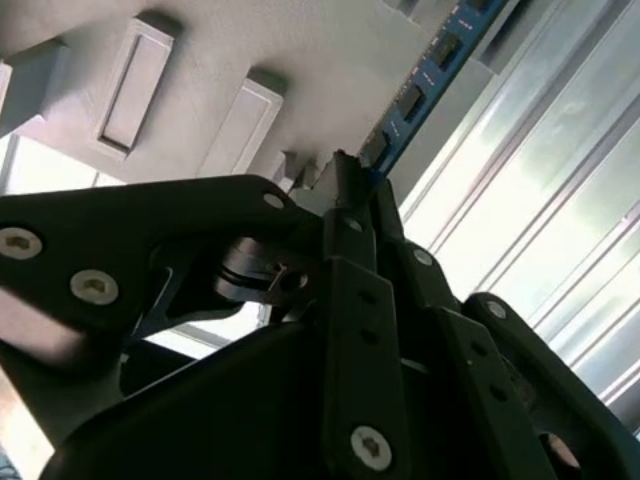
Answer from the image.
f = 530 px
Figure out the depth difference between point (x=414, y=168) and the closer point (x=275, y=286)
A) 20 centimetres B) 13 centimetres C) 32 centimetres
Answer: B
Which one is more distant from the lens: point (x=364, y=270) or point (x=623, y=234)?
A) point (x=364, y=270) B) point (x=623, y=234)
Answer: B
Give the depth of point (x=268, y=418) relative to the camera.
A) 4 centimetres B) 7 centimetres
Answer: B
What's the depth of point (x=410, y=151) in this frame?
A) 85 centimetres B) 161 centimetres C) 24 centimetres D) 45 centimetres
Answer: C
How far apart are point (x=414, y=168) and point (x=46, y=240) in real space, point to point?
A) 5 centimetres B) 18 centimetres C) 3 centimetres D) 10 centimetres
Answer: B
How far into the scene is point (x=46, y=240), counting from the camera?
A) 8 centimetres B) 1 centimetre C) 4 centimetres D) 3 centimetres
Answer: A
